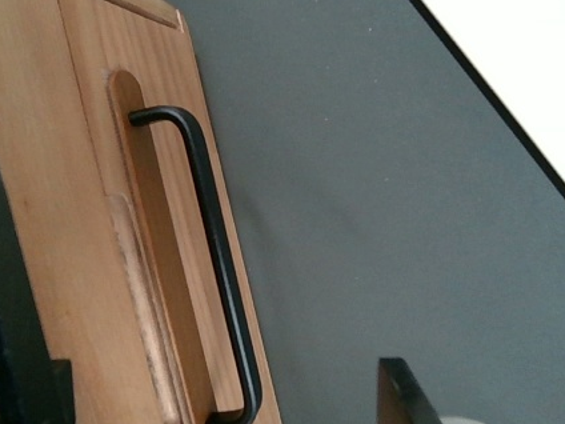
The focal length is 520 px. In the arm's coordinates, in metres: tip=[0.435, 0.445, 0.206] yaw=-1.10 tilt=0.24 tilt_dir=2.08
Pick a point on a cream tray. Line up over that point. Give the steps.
Cream tray: at (541, 3)
Spot straight below the gripper: (316, 221)
Offset right in the image ~ 0.141 m
Offset up in the image ~ 0.143 m
Image right, in the arm's axes = (cos(yaw), sin(yaw)) = (cos(-1.10), sin(-1.10)) = (0.454, -0.891)
Image up, in the arm's axes = (-sin(yaw), cos(yaw)) = (0.891, 0.454)
Move = offset right * image right + offset up * image up = 0.141 * (0.454, -0.891) + 0.143 * (0.891, 0.454) = (0.191, -0.061) m
Target = tip + move = (0.435, 0.445) + (0.191, -0.061) = (0.626, 0.384) m
Distance to move = sqrt(0.191**2 + (-0.061)**2) = 0.201 m
Lined up before the move (within 0.02 m)? 0.201 >= 0.02, so no
